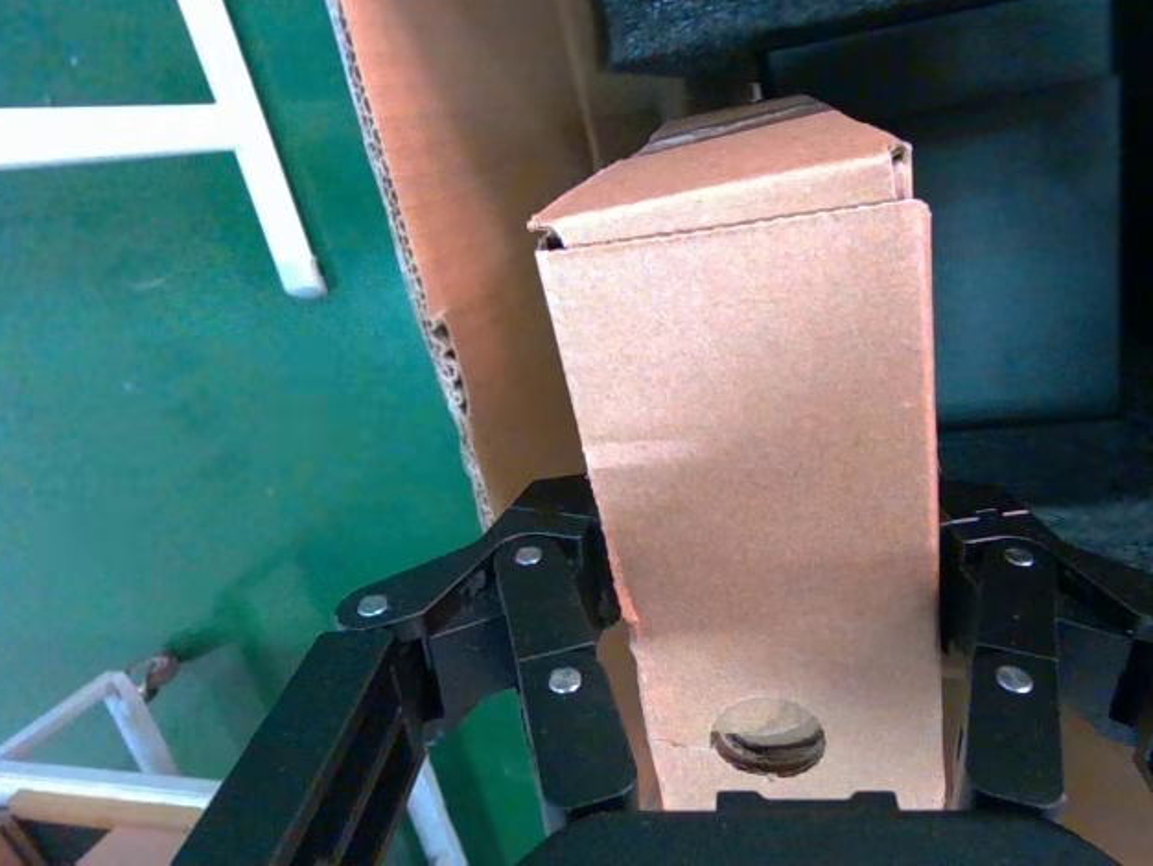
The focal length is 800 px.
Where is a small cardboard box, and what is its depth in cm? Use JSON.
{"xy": [737, 249], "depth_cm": 11.1}
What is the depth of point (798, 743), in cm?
14.7
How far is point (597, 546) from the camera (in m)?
0.140
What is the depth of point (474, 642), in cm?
12.0
